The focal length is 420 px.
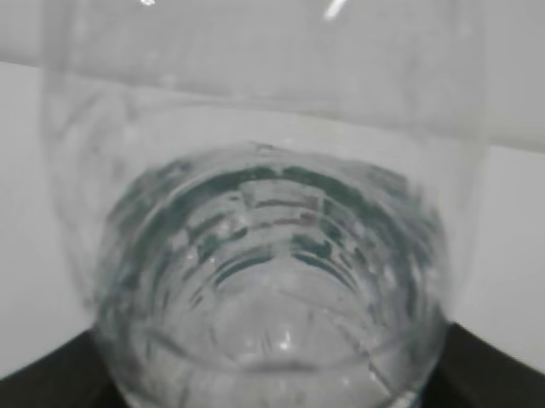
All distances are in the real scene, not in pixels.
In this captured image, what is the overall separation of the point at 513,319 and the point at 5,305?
278 mm

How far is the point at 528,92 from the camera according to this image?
1.202ft

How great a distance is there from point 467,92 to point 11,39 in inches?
20.39

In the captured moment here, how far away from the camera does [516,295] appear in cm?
24.4

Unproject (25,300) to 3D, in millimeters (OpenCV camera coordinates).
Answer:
(-138, 62, 234)

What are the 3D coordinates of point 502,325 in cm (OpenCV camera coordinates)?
(12.3, 7.4, 22.7)

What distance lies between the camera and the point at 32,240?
10.71 inches

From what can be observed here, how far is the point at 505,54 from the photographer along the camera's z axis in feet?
1.165

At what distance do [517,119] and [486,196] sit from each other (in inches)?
4.29

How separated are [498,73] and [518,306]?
217mm

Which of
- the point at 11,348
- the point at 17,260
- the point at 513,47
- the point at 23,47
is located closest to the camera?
the point at 11,348

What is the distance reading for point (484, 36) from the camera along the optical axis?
352 mm

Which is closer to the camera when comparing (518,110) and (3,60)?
(518,110)

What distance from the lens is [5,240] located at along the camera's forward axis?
0.272 meters

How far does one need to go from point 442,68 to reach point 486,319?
0.747 feet

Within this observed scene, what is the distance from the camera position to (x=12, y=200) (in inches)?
12.04

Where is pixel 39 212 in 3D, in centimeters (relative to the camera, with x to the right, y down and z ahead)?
(-16.5, 1.7, 29.5)

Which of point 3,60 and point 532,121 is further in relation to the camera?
point 3,60

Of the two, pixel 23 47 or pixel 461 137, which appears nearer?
pixel 461 137

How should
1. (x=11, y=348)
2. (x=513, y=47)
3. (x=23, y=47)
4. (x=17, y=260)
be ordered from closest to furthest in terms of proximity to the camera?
1. (x=11, y=348)
2. (x=17, y=260)
3. (x=513, y=47)
4. (x=23, y=47)

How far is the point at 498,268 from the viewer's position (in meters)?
0.261

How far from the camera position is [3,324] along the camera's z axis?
22.1 centimetres

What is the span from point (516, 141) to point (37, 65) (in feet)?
1.783
